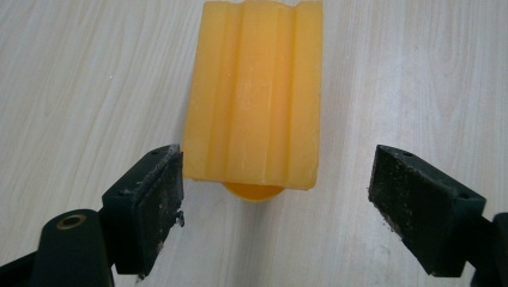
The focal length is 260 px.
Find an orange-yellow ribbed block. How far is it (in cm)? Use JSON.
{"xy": [251, 144], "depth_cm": 13.2}
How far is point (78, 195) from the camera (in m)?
0.226
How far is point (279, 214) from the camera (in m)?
0.206
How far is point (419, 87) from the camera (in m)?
0.217
